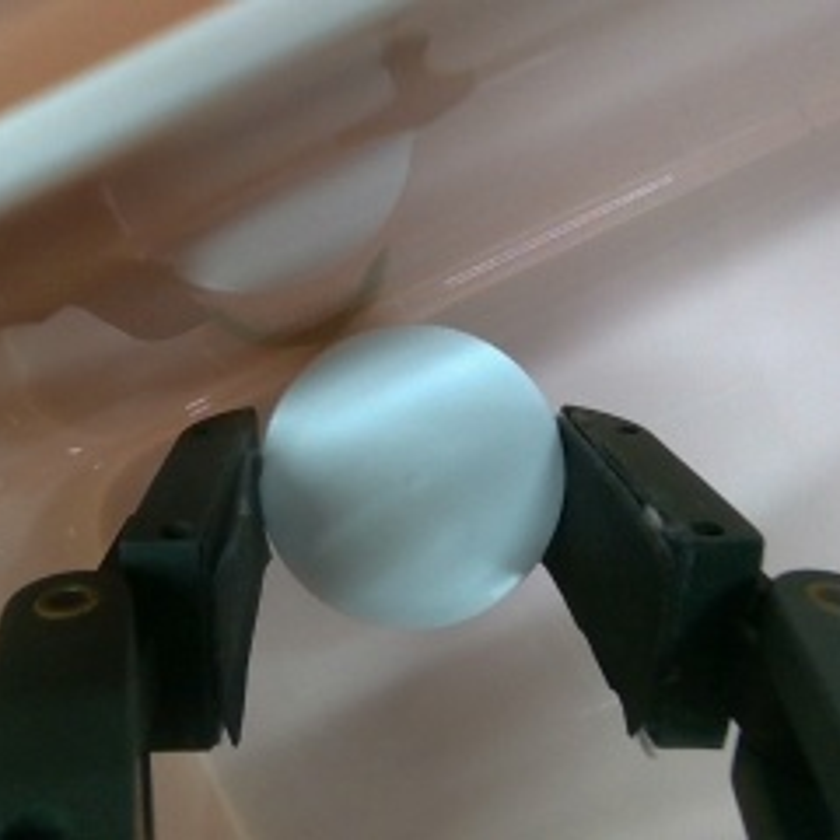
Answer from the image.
The real-world width of the pale white ball is close to 3.7 centimeters.
